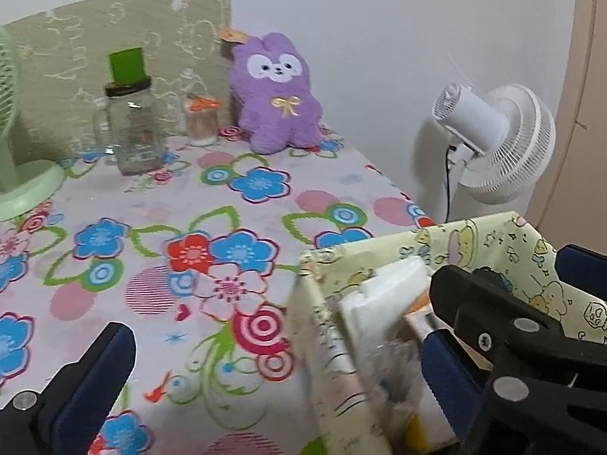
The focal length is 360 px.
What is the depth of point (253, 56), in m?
0.545
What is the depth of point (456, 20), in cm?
66.1
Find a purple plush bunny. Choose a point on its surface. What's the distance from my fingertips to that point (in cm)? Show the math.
Where the fingertips would meet: pixel (275, 319), depth ~ 13.1 cm
Purple plush bunny: pixel (270, 82), depth ~ 53.2 cm
Ahead = object depth - fingertip depth = 53.2 - 13.1 = 40.1 cm
Right of the fingertips ~ -0.8 cm
Down from the fingertips ~ -26.3 cm
Distance = sqrt(ahead**2 + right**2 + down**2) = sqrt(40.1**2 + (-0.8)**2 + (-26.3)**2) = 48.0 cm
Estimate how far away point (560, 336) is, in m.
0.062
